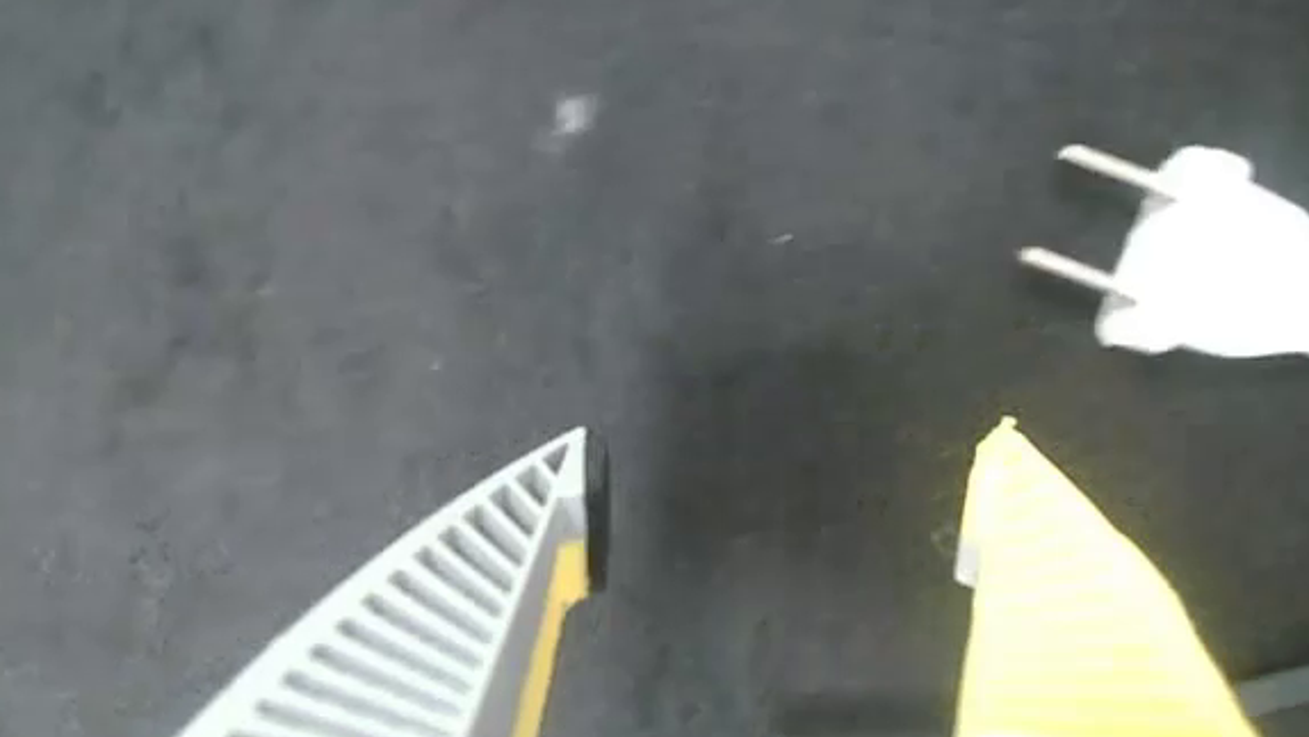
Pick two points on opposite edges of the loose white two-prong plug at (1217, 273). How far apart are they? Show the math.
Actual size ≈ 2.3 cm
Opposite edges: (1206, 354), (1234, 153)
Apparent size = sqrt((1234 - 1206)^2 + (354 - 153)^2) = 203 px
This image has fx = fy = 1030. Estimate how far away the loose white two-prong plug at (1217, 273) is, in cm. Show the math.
Depth = focal length * actual size / apparent size = 1030 * 2.3 / 203 = 11.7 cm
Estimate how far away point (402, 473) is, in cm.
14.1
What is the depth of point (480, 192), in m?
0.14
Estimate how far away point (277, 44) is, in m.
0.14
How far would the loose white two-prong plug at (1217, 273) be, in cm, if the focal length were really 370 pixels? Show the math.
Depth = focal length * actual size / apparent size = 370 * 2.3 / 203 = 4.2 cm
